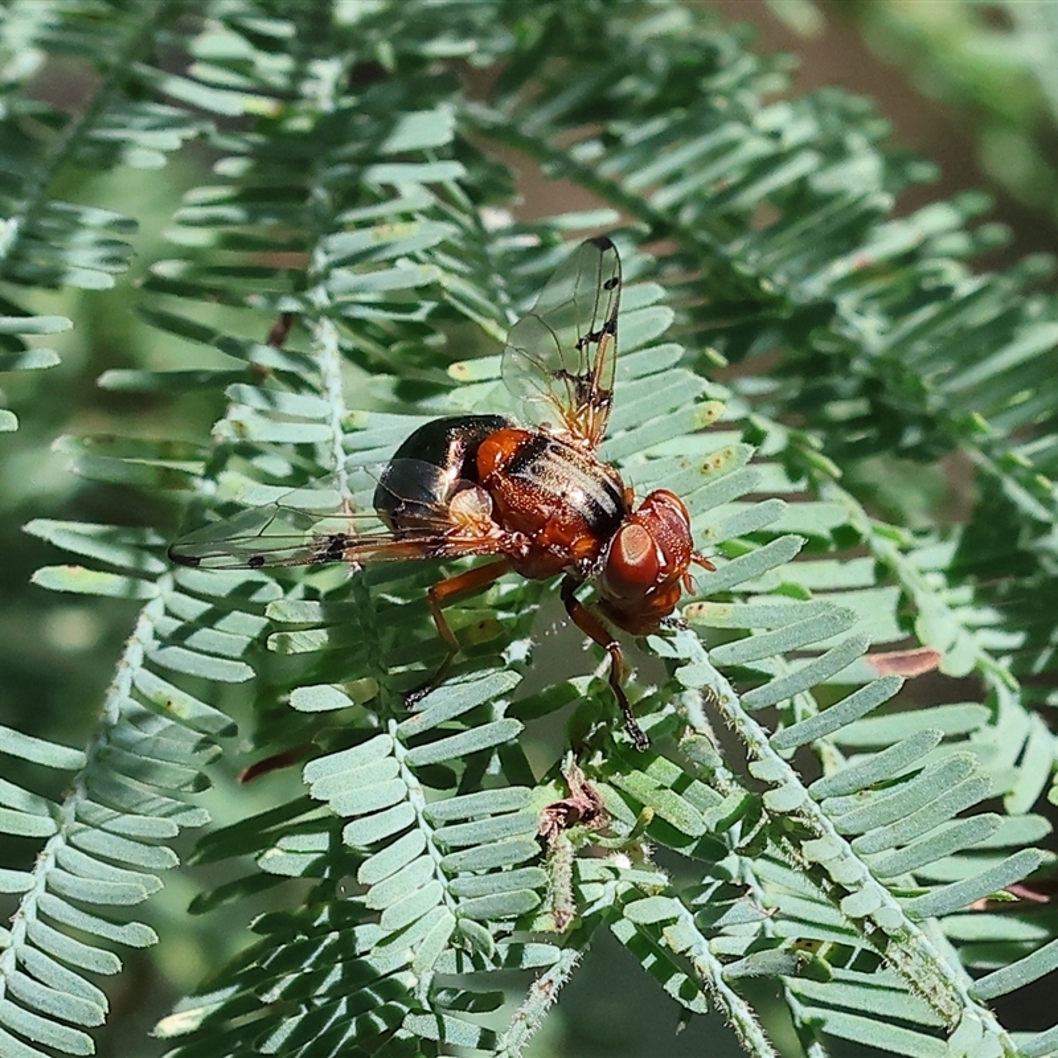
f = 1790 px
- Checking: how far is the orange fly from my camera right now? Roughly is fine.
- 6 centimetres.
